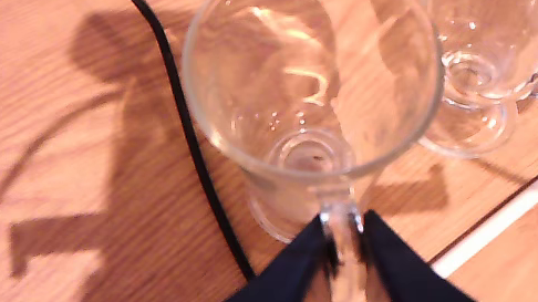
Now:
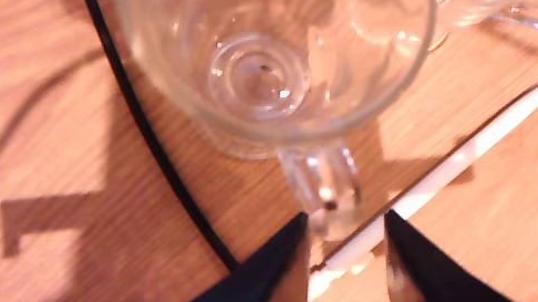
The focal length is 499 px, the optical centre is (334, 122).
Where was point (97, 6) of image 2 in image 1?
[175, 76]
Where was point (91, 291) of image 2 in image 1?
out of view
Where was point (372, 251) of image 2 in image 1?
out of view
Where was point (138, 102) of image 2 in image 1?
[204, 162]
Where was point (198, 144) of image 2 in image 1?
[252, 204]
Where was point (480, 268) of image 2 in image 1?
out of view
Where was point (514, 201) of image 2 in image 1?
[532, 274]
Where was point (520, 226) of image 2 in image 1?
out of view
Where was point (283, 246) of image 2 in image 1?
on the gripper
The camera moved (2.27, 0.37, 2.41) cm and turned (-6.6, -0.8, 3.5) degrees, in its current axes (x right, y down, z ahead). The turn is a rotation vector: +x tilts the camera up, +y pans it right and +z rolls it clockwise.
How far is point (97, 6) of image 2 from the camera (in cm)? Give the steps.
In image 1: (175, 76)
Lens distortion: small
Without the rotation = (175, 76) rotated by (6.6, 0.8, -3.5) degrees = (176, 27)
Parallax in x = 176 - 97 = 79 px
Pixels from centre = 176 - 334 = -158 px
Depth = (focal length · move right - pixels from centre · move ahead) / parallax = (499 · 2.27 - (-158) · 2.41) / 79 = (1132.73 - (-380.78)) / 79 = 1513.51 / 79 = 19.2 cm
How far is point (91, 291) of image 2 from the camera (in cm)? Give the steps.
In image 1: out of view, so can't triangulate
Depth ≈ 18.4 cm
